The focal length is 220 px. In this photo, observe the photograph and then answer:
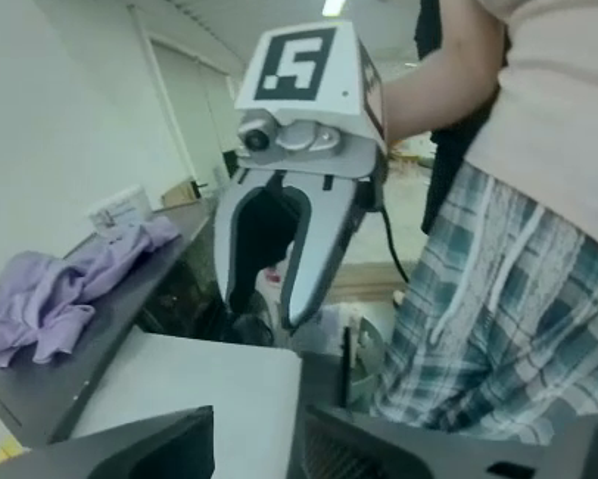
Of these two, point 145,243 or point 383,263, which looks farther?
point 383,263

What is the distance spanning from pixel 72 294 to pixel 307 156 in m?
0.34

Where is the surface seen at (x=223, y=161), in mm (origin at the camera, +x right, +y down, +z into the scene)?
(-1074, -1196, 3200)

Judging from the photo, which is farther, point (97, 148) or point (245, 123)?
point (97, 148)

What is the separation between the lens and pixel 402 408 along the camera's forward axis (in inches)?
13.09

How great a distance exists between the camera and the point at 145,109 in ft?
4.73

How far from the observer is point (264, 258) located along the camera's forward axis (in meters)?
0.18

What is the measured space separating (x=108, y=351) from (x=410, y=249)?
1.99 meters

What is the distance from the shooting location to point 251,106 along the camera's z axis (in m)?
0.15

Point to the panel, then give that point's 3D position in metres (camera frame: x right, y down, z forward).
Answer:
[227, 419], at (-0.060, 0.160, 0.149)

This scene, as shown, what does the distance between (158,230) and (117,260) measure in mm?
88

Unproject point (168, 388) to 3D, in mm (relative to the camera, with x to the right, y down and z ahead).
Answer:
(-134, 152, 169)

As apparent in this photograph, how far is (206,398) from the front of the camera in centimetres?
16.6

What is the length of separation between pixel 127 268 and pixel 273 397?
29.2 centimetres

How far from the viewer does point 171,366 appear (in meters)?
0.19

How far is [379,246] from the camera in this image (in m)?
1.79

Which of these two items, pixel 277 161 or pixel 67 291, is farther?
pixel 67 291

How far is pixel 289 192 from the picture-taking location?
0.16 m
